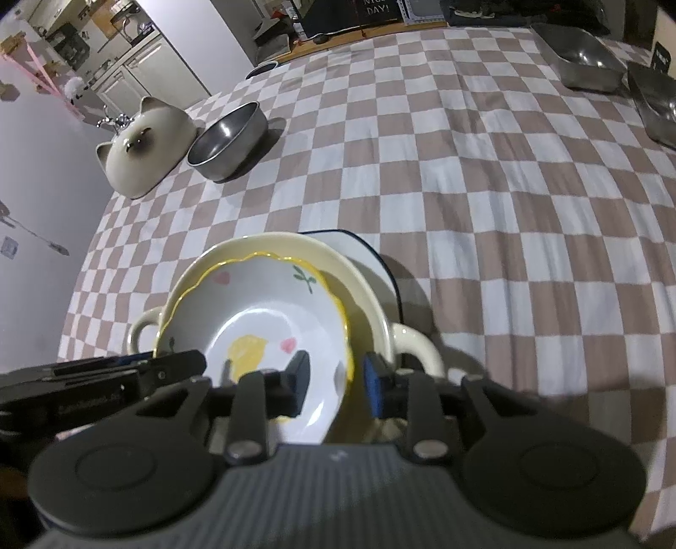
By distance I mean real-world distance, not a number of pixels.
<question>Say how far the point at column 333, row 344 is from the point at column 235, row 496. Round it.</question>
<answer>14 cm or so.</answer>
<question>Say how far the point at column 142, row 183 is from the point at column 578, row 309. Round it.</question>
<answer>58 cm or so.</answer>
<question>Say how far the point at column 528, row 204 is from the point at column 216, row 163. Round it.</question>
<answer>33 cm or so.</answer>
<question>what is the distance from camera to the point at column 142, row 183 minus the distance to the point at column 528, row 204
Round it.</question>
<answer>by 20 cm</answer>
